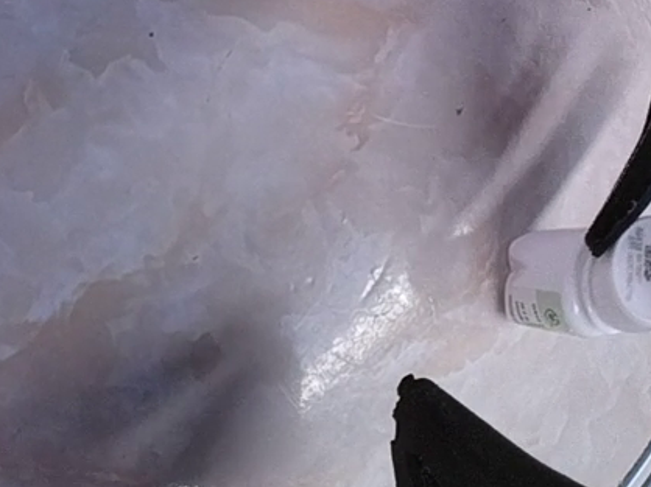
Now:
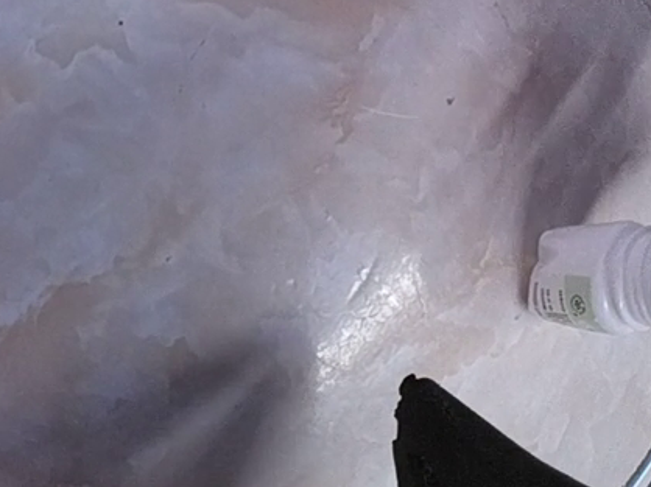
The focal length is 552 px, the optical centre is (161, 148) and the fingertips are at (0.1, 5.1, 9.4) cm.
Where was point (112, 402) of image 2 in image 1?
[140, 394]
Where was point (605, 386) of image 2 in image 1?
[603, 384]
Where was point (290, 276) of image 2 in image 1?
[308, 275]
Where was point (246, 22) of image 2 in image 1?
[269, 35]
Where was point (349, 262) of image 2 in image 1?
[363, 262]
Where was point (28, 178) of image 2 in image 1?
[63, 181]
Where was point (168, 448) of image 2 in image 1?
[192, 438]
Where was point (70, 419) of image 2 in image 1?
[100, 410]
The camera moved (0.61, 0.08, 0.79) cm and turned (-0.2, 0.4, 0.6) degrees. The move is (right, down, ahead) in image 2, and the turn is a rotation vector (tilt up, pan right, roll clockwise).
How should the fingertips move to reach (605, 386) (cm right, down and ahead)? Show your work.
Match in image 1: (603, 384)
Lens distortion: large, but it has little effect on this depth
Corrected for the turn = (603, 384) rotated by (0.2, -0.4, -0.6) degrees = (598, 376)
Parallax in y = 376 − 386 = -10 px
Pixels from centre = 376 − 148 = 228 px
Depth = (focal length × move down − pixels from centre × move ahead) / parallax = (552 × 0.08 − 228 × 0.79) / (-10) = (44.16 − 180.12) / (-10) = -135.96 / (-10) = 13.6 cm
Right of the camera ≈ 15.5 cm
Down from the camera ≈ 8.3 cm
Offset = (right, down, depth) − fingertips = (15.5, 8.3, 13.6) − (0.1, 5.1, 9.4) = (15.4, 3.2, 4.2) cm
Between the fingers? no
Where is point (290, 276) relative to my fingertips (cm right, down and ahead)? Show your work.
Match in image 1: (308, 275)
Lens distortion: too large to triangulate
Estimated depth ≈ 12.7 cm
Right of the camera = (x − centre x) × depth / focal length = (290 − 161) × 12.7 / 552 = 3.0 cm
Down from the camera = (y − centre y) × depth / focal length = (276 − 148) × 12.7 / 552 = 2.9 cm
Offset = (right, down, depth) − fingertips = (3.0, 2.9, 12.7) − (0.1, 5.1, 9.4) = (2.9, -2.2, 3.3) cm
Between the fingers? no
